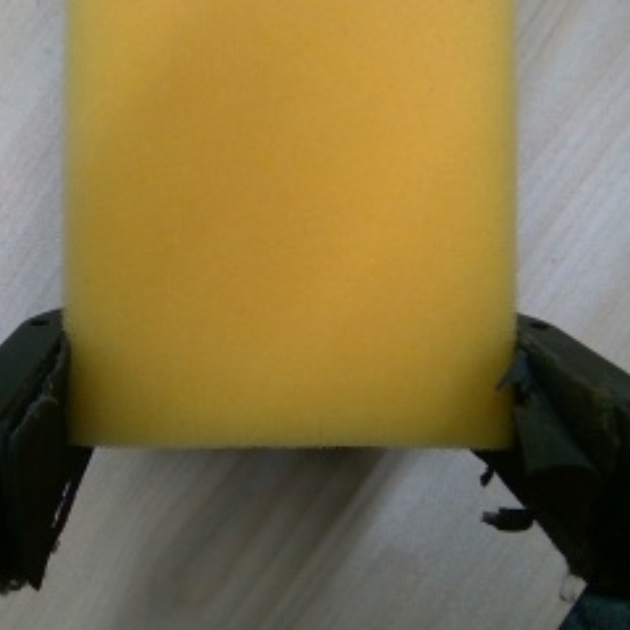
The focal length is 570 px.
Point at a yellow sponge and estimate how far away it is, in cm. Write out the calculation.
Location: (290, 156)
Endpoints: (66, 223), (513, 223)
Size in the image = 513 − 66 = 447 px
Physical size ≈ 6.2 cm
Distance from the camera = focal length × physical size ÷ size in the image = 570 × 6.2 ÷ 447 = 7.9 cm
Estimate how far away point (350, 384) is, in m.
0.077
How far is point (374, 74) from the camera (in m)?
0.077
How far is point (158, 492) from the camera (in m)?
0.129
